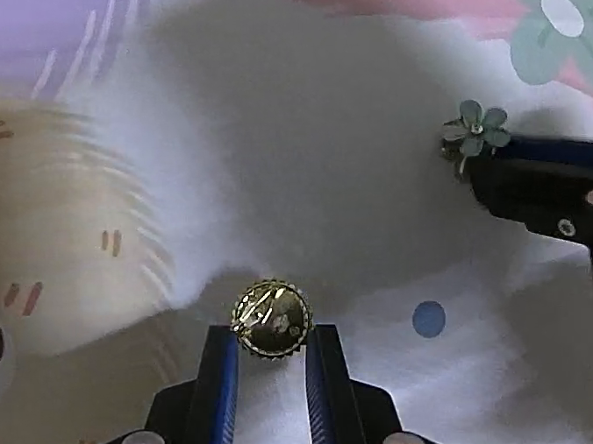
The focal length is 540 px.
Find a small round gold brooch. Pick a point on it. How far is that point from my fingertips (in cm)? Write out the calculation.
Where the fingertips would meet: at (260, 349), depth ≈ 13.1 cm
Small round gold brooch: at (272, 320), depth ≈ 12.5 cm
Forward = object depth − fingertip depth = 12.5 − 13.1 = -0.6 cm
Right of the fingertips ≈ 0.3 cm
Down from the fingertips ≈ -0.9 cm
Distance = √(forward² + right² + down²) = √((-0.6)² + 0.3² + (-0.9)²) = 1.1 cm
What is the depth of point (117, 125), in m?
0.148
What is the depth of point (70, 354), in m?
0.132
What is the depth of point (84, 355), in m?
0.132
